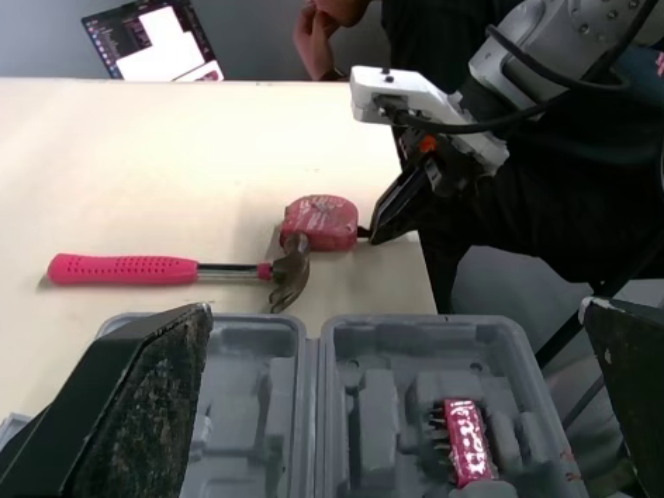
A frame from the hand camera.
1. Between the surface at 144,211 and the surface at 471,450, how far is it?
32.9 cm
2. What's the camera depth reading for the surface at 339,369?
30.9 cm
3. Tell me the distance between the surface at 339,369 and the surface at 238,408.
5.9 cm
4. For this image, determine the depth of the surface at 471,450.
25.2 cm
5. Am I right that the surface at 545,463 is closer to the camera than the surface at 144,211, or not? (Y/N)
Y
